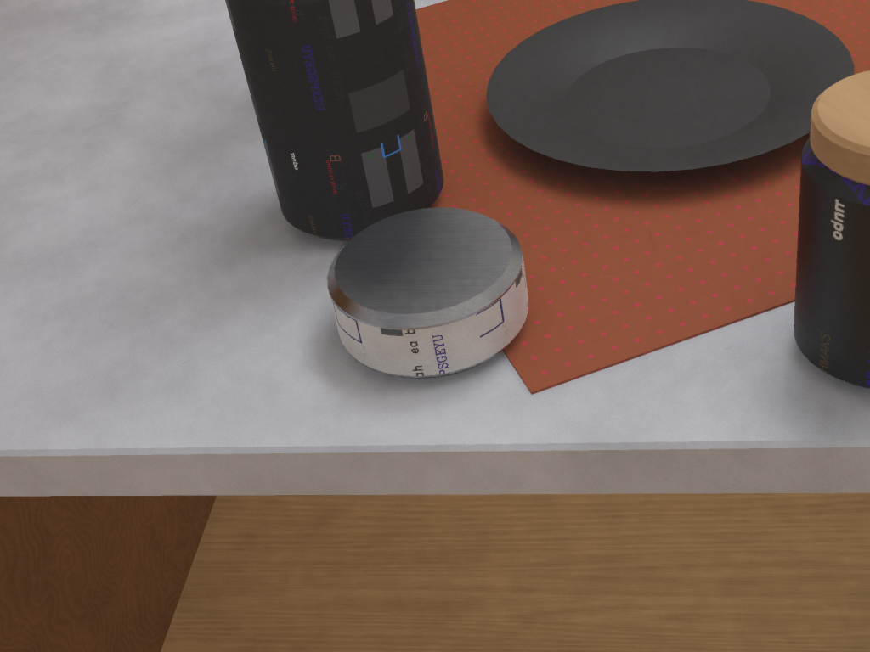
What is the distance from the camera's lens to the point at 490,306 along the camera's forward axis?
50.1 cm

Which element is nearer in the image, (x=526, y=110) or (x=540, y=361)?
(x=540, y=361)

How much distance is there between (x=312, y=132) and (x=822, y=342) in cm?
24.4

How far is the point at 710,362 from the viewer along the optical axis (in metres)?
0.502

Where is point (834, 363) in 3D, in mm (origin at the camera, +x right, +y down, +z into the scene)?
(154, 15, 471)

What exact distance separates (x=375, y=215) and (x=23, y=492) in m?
0.205

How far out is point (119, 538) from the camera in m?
1.319

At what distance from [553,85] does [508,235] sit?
0.611ft

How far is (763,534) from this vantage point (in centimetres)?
141.8

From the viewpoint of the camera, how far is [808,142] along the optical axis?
0.454 m

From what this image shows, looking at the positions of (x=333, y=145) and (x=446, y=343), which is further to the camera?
(x=333, y=145)

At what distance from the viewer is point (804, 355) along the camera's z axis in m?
0.487

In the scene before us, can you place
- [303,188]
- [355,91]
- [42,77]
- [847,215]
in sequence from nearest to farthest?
[847,215] → [355,91] → [303,188] → [42,77]

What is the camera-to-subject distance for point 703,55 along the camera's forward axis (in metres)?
0.693

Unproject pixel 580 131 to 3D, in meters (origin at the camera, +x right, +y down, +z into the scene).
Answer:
(0.077, -0.103, 0.648)

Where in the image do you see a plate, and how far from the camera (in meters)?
(666, 83), 0.675 meters

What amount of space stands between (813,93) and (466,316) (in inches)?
9.89

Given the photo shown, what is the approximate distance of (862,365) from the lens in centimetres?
46.3
